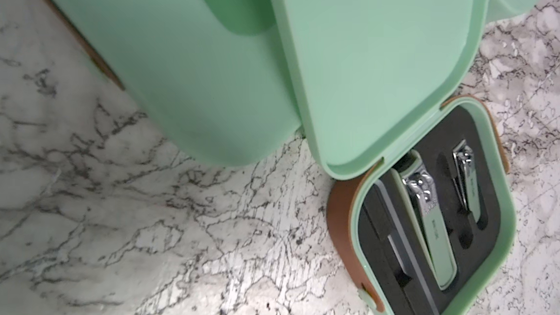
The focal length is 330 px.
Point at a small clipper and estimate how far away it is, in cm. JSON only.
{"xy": [467, 182], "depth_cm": 18.4}
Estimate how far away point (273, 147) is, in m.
0.112
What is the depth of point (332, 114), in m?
0.117
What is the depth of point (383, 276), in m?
0.160
